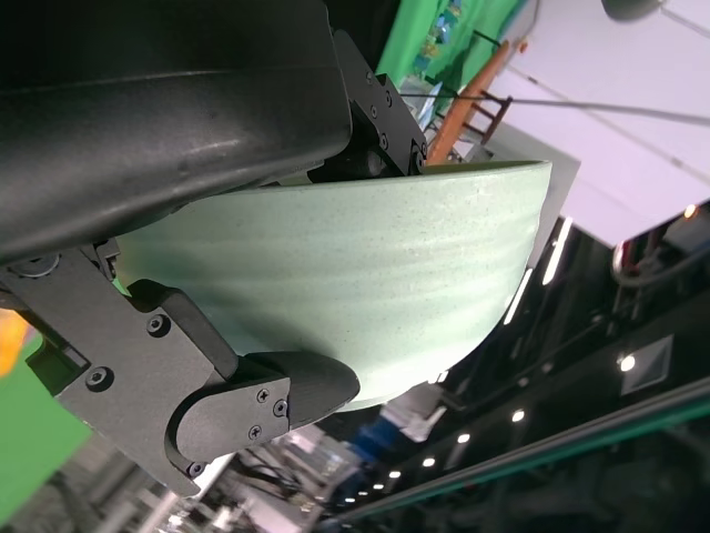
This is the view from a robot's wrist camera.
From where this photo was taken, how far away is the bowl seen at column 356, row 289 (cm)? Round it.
approx. 9 centimetres
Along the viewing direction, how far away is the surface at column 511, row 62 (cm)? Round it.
approx. 162 centimetres
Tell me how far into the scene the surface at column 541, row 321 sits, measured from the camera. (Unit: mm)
approx. 5093 millimetres
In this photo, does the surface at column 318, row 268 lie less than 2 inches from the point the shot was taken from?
no
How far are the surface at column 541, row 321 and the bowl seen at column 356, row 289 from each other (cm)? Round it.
approx. 546 centimetres
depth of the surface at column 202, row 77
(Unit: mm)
approx. 51 millimetres
